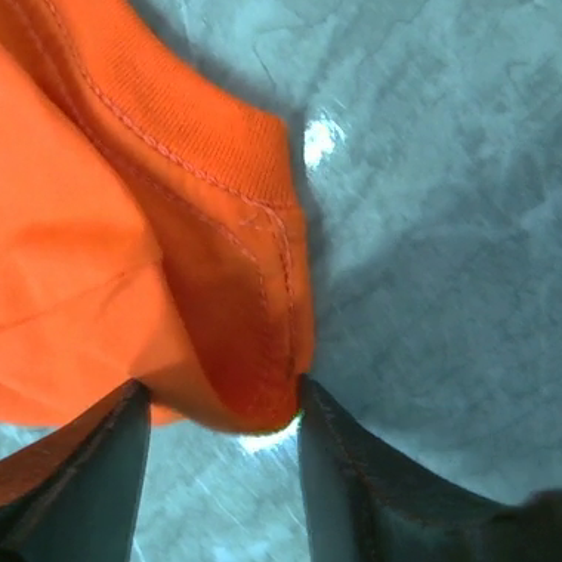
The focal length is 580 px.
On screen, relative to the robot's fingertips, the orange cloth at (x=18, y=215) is higher.
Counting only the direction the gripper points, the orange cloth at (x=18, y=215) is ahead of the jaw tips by 4.6 cm.
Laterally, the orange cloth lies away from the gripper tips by 5.8 cm to the left.
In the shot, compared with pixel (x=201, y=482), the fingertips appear higher.
